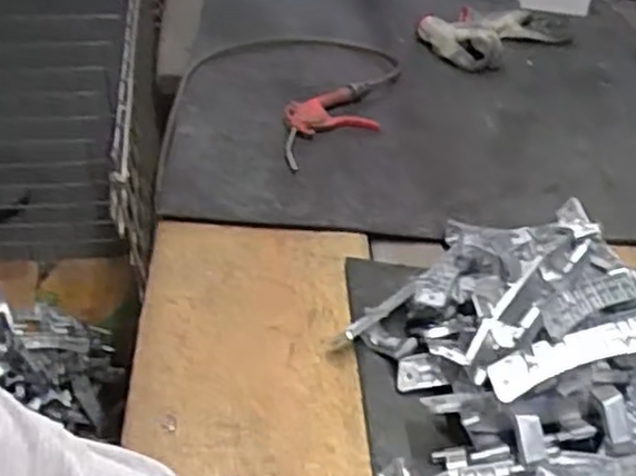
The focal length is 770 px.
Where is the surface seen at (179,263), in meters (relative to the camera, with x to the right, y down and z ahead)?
(-0.144, 0.026, 0.815)

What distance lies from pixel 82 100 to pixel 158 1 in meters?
0.263

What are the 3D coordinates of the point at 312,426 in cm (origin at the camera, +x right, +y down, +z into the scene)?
(-0.5, 15.9, 65.2)

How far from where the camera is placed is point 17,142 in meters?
1.663

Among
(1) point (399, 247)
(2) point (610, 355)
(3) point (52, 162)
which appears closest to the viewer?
(2) point (610, 355)

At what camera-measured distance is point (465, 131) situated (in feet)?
3.499

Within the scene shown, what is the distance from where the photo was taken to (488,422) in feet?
1.942

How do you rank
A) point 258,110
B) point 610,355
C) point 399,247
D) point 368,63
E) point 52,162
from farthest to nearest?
point 52,162
point 368,63
point 258,110
point 399,247
point 610,355

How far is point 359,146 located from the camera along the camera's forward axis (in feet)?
3.333

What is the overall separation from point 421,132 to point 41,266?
105.8cm

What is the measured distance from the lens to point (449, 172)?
3.241ft

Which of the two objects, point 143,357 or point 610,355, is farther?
point 143,357

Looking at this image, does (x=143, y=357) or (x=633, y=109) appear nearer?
(x=143, y=357)

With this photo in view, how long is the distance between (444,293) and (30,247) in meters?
1.306

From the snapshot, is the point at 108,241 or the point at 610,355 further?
the point at 108,241

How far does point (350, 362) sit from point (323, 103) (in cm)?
48.1

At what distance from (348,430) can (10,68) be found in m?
1.254

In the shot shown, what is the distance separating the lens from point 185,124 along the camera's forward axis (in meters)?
1.042

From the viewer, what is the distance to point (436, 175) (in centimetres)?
98.3

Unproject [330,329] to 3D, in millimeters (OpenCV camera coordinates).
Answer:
(12, 88, 736)

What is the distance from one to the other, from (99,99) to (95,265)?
1.270 feet

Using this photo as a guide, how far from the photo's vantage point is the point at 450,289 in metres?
0.715

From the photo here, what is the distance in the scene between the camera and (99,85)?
156.1cm
